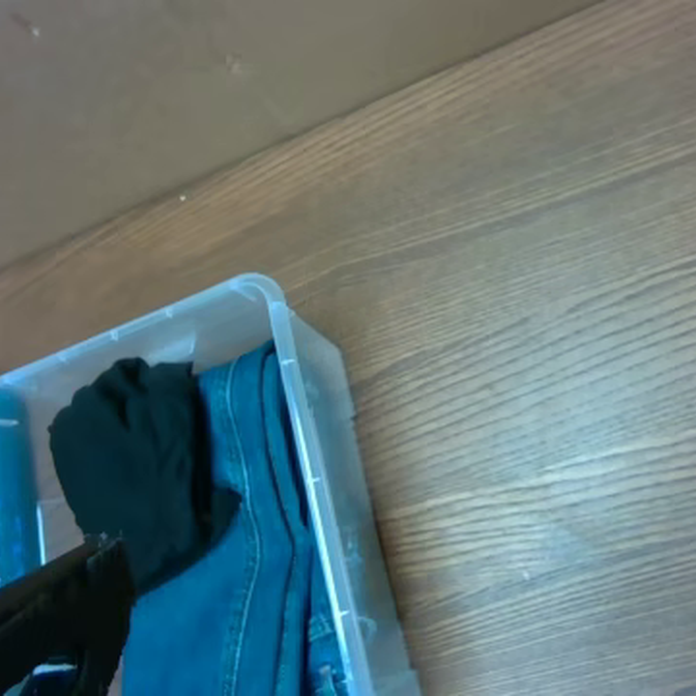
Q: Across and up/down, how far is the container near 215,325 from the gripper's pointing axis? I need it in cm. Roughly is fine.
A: 16 to the left, 11 down
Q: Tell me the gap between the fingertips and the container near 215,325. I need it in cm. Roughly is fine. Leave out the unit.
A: 41
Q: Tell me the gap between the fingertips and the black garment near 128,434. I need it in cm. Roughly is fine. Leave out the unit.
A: 43
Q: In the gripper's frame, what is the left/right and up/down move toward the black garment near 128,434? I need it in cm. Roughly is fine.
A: 22 to the left, 18 down
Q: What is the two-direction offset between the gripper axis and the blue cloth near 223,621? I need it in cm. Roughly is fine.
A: 15 to the left, 31 down
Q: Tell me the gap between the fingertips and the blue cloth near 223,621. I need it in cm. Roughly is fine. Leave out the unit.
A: 43
